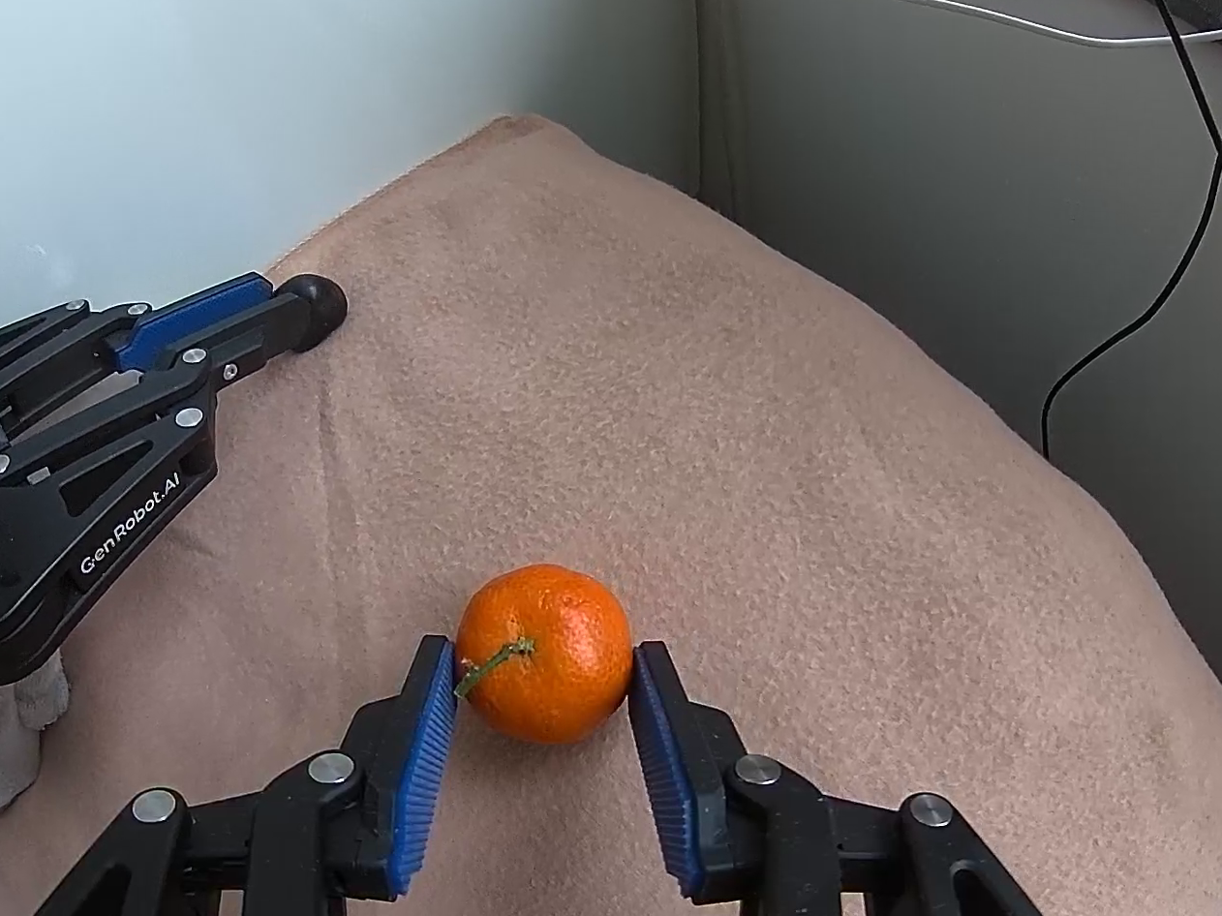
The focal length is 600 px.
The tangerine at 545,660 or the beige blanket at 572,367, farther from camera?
the beige blanket
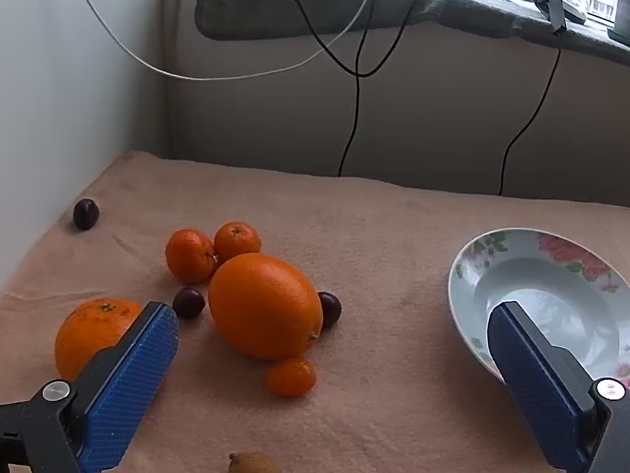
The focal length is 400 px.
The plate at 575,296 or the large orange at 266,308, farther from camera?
the plate
